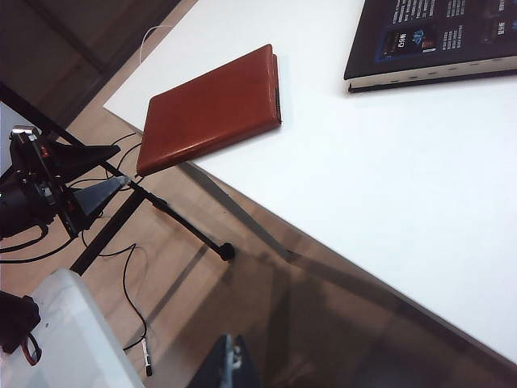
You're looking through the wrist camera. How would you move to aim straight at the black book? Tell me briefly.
Move 16.0 centimetres to the right and 1.3 centimetres up to align with the black book.
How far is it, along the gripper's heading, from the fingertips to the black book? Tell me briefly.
Approximately 36.0 centimetres.
